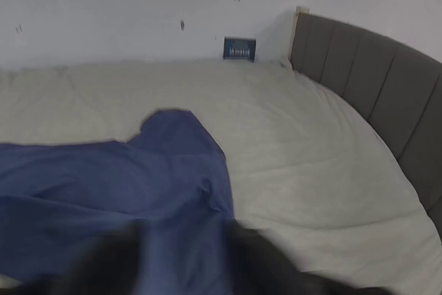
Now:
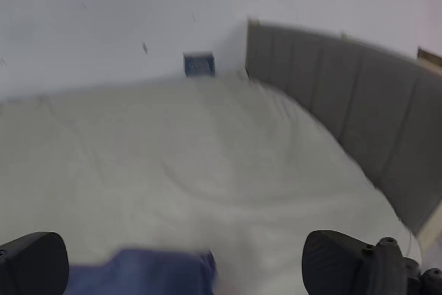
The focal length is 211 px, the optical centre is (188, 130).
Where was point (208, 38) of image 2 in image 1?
[251, 24]
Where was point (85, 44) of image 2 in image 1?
[114, 13]
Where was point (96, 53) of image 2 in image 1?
[126, 24]
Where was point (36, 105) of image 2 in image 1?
[54, 76]
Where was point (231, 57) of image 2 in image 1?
[275, 45]
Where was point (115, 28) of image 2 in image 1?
out of view
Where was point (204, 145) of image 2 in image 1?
[258, 145]
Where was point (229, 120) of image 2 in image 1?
[281, 117]
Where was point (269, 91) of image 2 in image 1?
[319, 88]
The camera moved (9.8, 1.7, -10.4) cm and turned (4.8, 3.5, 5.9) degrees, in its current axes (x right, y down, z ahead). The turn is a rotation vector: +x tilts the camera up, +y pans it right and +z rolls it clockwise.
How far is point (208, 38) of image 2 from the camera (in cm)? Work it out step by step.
Same point in image 1: (251, 24)
Lens distortion: too large to triangulate
Depth ≈ 118.1 cm
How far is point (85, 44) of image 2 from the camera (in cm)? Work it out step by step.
Same point in image 1: (114, 13)
Lens distortion: too large to triangulate
Depth ≈ 105.1 cm
